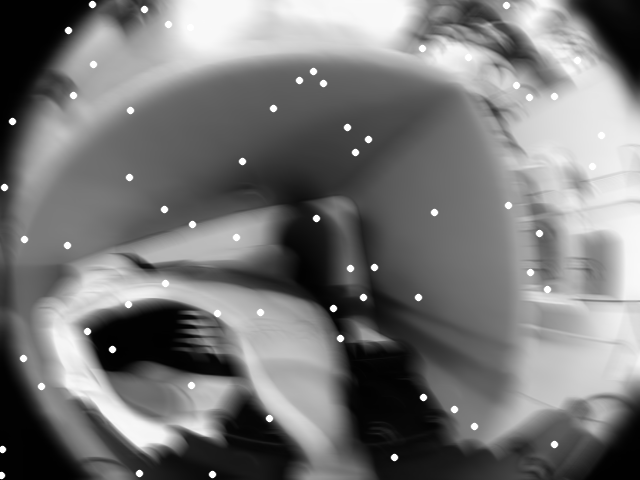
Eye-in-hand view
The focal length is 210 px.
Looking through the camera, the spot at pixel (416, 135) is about 7.1 cm away.
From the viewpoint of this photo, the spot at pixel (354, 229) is 16.8 cm away.
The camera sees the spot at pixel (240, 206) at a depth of 12.8 cm.
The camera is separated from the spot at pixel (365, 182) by 12.9 cm.
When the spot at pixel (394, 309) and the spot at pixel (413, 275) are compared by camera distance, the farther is the spot at pixel (394, 309).
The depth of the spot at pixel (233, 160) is 6.9 cm.
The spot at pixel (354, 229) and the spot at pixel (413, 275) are 7.9 cm apart.
